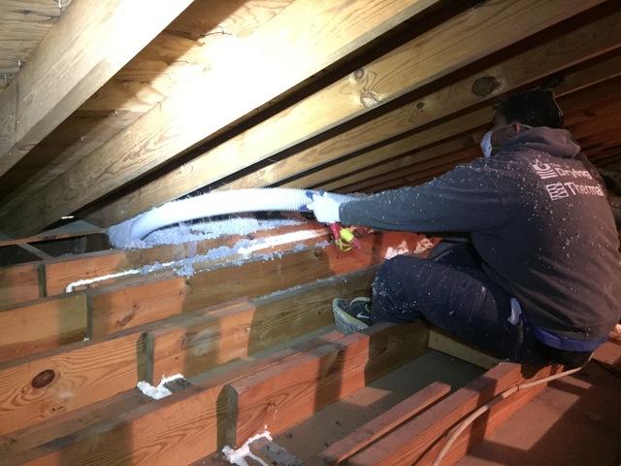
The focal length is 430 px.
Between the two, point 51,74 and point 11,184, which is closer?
point 51,74

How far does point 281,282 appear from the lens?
2303 millimetres

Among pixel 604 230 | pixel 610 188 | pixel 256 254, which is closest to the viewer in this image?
pixel 604 230

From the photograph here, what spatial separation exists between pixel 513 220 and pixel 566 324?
361 millimetres

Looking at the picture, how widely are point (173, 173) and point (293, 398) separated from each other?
1356mm

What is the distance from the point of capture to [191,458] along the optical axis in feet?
4.18

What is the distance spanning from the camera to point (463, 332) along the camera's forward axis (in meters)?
1.57

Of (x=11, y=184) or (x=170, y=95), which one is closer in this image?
(x=170, y=95)

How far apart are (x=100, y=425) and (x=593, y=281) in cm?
148

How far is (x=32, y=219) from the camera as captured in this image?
282cm

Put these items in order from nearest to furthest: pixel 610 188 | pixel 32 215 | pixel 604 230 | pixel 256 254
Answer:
pixel 604 230, pixel 256 254, pixel 32 215, pixel 610 188

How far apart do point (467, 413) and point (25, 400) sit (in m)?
1.41

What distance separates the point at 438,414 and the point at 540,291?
52 centimetres

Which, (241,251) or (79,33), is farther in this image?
(241,251)

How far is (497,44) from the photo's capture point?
1.28 metres

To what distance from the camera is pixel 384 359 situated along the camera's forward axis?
1.72 meters

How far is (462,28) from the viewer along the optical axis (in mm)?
1321

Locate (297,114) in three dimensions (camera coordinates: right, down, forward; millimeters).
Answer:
(-53, -482, 1737)

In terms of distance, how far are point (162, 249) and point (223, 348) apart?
2.66 feet

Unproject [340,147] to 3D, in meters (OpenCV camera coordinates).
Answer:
(0.14, -0.42, 2.08)

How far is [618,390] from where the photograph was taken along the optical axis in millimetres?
1736

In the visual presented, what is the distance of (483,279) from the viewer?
1562 mm

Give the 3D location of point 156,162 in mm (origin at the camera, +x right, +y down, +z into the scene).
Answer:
(-658, -301, 1834)
